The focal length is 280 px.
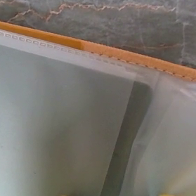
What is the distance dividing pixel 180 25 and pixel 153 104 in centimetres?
2.6

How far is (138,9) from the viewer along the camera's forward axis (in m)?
0.087

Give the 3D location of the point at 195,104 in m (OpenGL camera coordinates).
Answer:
(0.031, -0.002, -0.085)

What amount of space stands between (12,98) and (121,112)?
0.037m

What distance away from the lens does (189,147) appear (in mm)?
87

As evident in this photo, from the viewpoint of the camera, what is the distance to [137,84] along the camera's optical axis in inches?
3.41

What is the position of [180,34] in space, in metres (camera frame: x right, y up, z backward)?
(0.026, 0.020, -0.086)

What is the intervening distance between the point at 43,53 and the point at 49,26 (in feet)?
0.034

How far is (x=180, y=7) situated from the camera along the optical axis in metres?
0.084

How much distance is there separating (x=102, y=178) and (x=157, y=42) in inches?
1.95

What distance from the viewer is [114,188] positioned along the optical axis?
0.312 feet

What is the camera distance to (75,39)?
0.090 meters

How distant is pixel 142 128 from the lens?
8.9 cm

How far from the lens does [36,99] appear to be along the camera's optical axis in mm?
92

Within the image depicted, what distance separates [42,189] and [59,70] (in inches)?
1.71

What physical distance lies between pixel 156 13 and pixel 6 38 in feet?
0.160

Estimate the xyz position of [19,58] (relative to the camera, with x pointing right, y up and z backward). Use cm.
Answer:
(-2.5, 1.3, -9.1)

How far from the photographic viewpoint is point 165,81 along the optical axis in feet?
0.279
